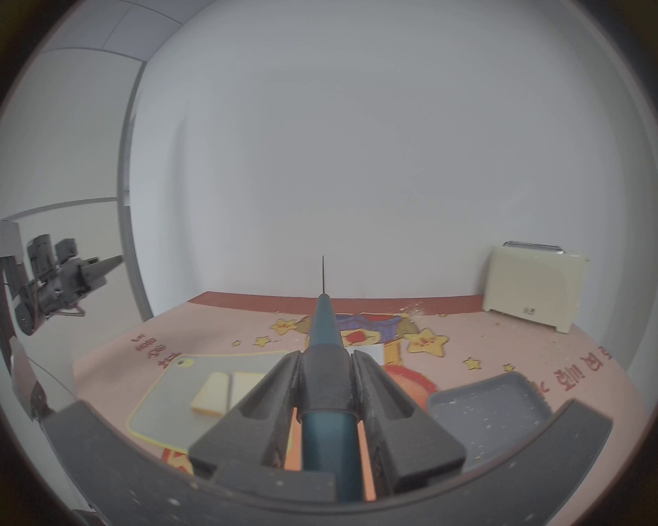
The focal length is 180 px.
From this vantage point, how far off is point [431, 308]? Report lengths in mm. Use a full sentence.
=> Judging by eye, point [431, 308] is 398 millimetres from the camera.
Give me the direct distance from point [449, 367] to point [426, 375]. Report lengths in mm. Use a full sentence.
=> The real-world distance between point [449, 367] and point [426, 375] is approximately 43 millimetres.
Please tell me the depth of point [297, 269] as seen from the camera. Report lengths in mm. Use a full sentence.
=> Point [297, 269] is at a depth of 546 millimetres.
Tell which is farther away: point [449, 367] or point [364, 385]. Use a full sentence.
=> Of point [449, 367] and point [364, 385], the more remote from the camera is point [449, 367].
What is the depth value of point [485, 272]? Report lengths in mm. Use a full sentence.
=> Point [485, 272] appears at a camera distance of 393 millimetres.
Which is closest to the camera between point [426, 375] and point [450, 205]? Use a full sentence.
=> Between point [450, 205] and point [426, 375], the nearer to the camera turns out to be point [426, 375].
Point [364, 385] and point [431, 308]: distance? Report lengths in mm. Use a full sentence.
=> The vector from point [364, 385] to point [431, 308] has a length of 418 millimetres.
